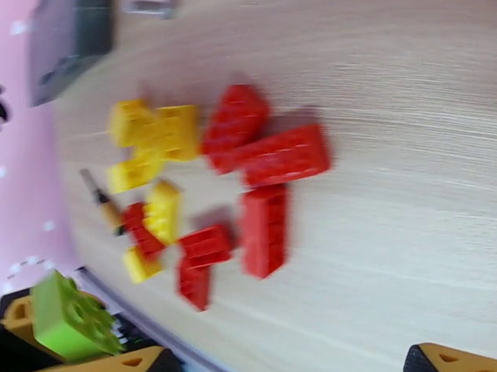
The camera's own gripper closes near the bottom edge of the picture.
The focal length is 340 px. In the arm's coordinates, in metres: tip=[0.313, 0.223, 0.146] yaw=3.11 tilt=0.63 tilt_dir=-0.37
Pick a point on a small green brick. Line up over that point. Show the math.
Small green brick: at (71, 325)
Going straight down, the gripper lands at: (412, 227)
Offset right in the image ≈ -0.081 m
Offset up in the image ≈ -0.006 m
Image right, in the arm's axes = (cos(yaw), sin(yaw)) = (cos(3.11), sin(3.11)) = (-1.000, 0.032)
Image up, in the arm's axes = (-sin(yaw), cos(yaw)) = (-0.032, -1.000)
Move = offset right × image right + offset up × image up = -0.081 × (-1.000, 0.032) + (-0.006) × (-0.032, -1.000) = (0.081, 0.003) m
Goal = tip + move = (0.313, 0.223) + (0.081, 0.003) = (0.394, 0.226) m
Length of the move = √(0.081² + 0.003²) = 0.081 m
Already lined up (within 0.02 m)? 0.081 ≥ 0.02, so no
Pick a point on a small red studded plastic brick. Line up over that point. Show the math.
Small red studded plastic brick: at (206, 247)
Going straight down, the gripper lands at: (412, 227)
Offset right in the image ≈ -0.167 m
Offset up in the image ≈ -0.046 m
Image right, in the arm's axes = (cos(yaw), sin(yaw)) = (cos(3.11), sin(3.11)) = (-1.000, 0.032)
Image up, in the arm's axes = (-sin(yaw), cos(yaw)) = (-0.032, -1.000)
Move = offset right × image right + offset up × image up = -0.167 × (-1.000, 0.032) + (-0.046) × (-0.032, -1.000) = (0.168, 0.041) m
Goal = tip + move = (0.313, 0.223) + (0.168, 0.041) = (0.481, 0.264) m
Length of the move = √(0.168² + 0.041²) = 0.173 m
Already lined up (within 0.02 m)? 0.173 ≥ 0.02, so no
